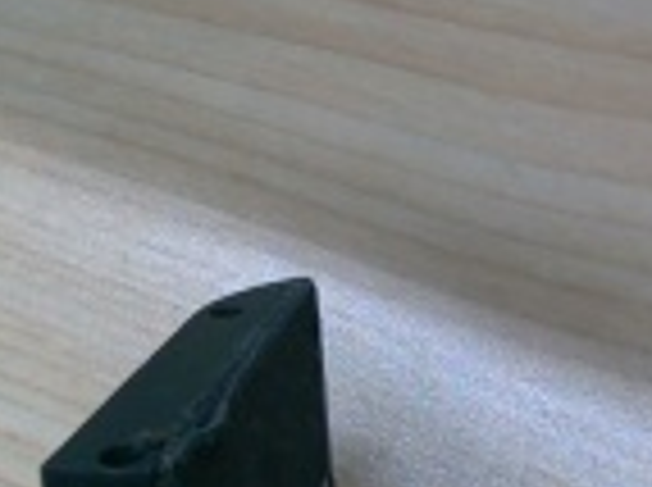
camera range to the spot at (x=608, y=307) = 4.4 inches
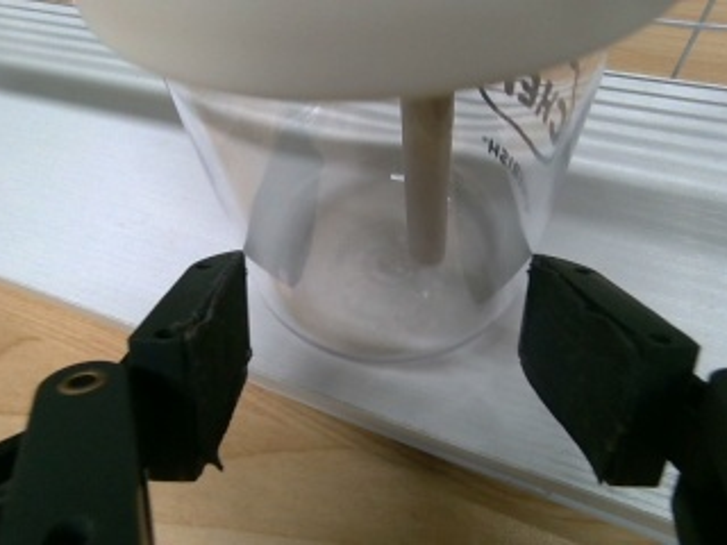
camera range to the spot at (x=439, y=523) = 4.7 inches
